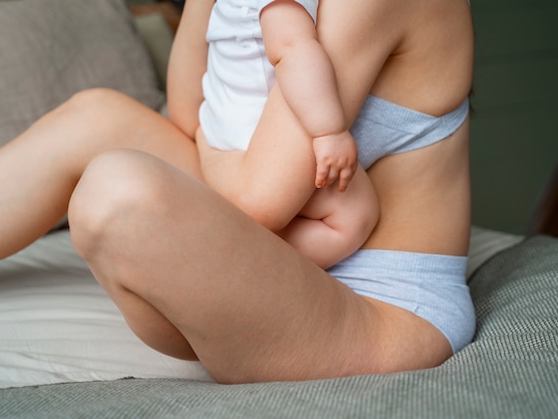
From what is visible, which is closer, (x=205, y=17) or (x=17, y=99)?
(x=205, y=17)

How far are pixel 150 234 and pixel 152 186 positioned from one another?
2.1 inches

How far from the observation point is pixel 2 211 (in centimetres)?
114

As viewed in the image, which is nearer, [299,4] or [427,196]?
[299,4]

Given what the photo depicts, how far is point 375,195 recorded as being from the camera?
1037mm

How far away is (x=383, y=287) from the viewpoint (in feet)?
3.50

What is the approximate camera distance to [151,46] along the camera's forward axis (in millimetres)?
2090

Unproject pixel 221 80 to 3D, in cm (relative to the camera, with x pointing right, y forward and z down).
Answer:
(-9, 108, -19)

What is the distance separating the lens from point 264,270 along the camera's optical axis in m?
0.86

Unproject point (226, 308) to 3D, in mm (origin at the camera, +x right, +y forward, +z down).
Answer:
(-62, 846, 116)

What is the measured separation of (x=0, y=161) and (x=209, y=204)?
1.61 ft

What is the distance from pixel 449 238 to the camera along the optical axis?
113 cm

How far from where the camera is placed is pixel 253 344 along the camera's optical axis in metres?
0.90

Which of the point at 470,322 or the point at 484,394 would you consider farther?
the point at 470,322

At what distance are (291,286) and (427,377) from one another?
0.20 m

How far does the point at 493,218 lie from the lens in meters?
3.26

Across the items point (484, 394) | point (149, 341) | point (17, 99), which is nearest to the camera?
point (484, 394)

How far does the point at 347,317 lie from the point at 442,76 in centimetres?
37

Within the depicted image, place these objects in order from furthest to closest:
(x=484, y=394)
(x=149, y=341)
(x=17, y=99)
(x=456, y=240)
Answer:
(x=17, y=99)
(x=456, y=240)
(x=149, y=341)
(x=484, y=394)

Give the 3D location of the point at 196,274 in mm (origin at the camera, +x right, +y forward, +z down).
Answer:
(-94, 824, 74)

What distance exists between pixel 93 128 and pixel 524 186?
2560 millimetres

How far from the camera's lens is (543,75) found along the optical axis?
3.22m

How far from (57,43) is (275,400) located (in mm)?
1241
